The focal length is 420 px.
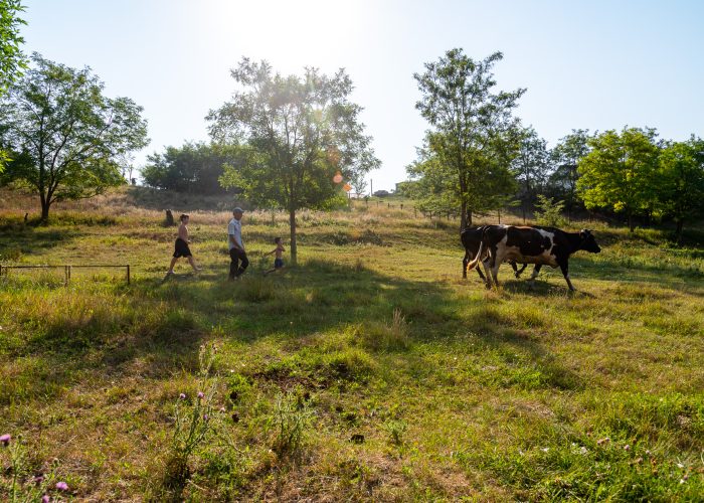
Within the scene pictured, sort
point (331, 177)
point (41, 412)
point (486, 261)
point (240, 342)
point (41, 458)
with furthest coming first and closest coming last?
point (331, 177) → point (486, 261) → point (240, 342) → point (41, 412) → point (41, 458)

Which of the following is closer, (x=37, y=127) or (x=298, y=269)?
(x=298, y=269)

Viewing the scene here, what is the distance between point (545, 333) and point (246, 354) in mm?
5043

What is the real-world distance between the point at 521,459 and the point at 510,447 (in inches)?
7.7

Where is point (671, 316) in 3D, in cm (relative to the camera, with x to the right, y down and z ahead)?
(656, 133, 853)

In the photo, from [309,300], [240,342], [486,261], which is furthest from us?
[486,261]

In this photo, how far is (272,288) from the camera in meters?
9.77

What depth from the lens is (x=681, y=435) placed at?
393 cm

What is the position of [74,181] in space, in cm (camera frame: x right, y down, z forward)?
(-1986, -501, 2977)

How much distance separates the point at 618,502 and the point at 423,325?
4785mm

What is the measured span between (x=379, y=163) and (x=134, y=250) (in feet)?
39.7

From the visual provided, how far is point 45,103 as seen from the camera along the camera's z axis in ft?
93.1

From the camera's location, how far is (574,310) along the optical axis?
897 centimetres

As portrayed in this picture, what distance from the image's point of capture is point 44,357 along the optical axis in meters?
5.48

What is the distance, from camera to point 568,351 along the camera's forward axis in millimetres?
6359

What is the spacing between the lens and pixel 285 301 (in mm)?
8891

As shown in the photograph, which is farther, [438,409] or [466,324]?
[466,324]

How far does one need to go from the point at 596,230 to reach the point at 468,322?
3714 centimetres

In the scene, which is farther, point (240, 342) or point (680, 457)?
point (240, 342)

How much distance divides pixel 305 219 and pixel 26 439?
30.4m

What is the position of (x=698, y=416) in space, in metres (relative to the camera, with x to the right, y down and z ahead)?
(3.51, 1.68, 4.21)

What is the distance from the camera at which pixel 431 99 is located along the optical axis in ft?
89.2

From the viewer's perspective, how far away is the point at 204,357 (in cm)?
570
